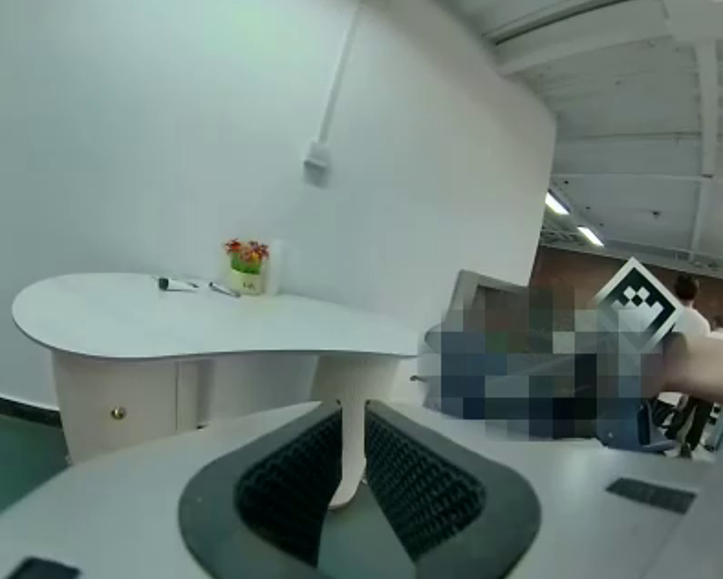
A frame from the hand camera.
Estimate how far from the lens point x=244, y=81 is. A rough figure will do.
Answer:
It's roughly 0.83 m from the lens.
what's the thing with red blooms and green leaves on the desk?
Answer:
It's a small potted plant with red flowers.
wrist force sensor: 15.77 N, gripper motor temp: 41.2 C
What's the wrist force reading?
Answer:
15.77 N
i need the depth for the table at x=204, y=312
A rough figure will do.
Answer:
I'd estimate 0.69 m.
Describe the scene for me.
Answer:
An indoor room with a pale wall and a white, curvy-edged desk that has a few small items on it. A dark gripper reaches in from the bottom over another light surface. On the right there's a pixelated area, with a person and ceiling lights further back.
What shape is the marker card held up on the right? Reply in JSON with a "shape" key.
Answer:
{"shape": "square, rotated to look like a diamond"}
